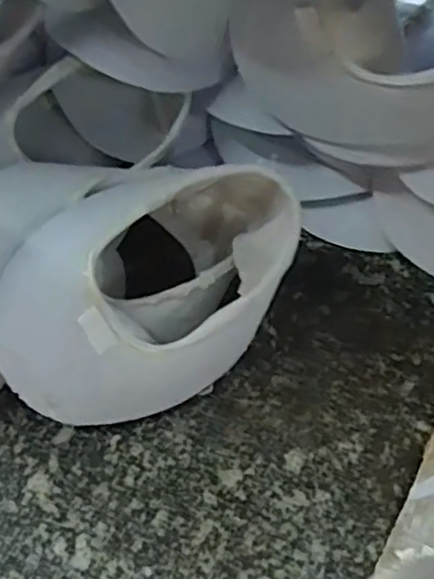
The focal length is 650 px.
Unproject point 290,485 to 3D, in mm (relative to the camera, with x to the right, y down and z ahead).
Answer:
(39, 104, 343)

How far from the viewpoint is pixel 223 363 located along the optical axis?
1.162 feet

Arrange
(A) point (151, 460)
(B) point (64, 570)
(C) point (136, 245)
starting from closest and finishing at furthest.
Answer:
(B) point (64, 570)
(A) point (151, 460)
(C) point (136, 245)

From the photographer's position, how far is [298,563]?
32.1 centimetres

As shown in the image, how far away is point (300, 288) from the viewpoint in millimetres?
412

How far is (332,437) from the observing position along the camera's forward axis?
358 millimetres

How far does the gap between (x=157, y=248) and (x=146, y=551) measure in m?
0.19

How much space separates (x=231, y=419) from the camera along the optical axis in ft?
1.19

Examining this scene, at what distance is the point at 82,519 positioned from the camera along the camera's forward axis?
33.0 centimetres

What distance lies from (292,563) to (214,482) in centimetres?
5.7

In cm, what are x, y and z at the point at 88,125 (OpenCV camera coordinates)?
(-8.2, -10.4, 42.0)

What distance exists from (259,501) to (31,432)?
13.1 centimetres

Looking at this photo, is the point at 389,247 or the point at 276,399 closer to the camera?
the point at 276,399

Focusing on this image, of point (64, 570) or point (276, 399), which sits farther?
point (276, 399)

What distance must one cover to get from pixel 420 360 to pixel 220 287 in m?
0.13

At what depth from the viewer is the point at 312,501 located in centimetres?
33.9

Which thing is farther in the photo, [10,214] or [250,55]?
[250,55]

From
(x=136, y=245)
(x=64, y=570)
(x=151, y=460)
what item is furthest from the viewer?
(x=136, y=245)

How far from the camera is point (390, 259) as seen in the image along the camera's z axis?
42.3 centimetres

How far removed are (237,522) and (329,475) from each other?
0.06 meters

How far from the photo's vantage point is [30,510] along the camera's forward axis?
0.33 metres

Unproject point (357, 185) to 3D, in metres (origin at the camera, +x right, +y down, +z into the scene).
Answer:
(0.087, -0.064, 0.418)

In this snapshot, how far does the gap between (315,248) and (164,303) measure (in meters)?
0.12
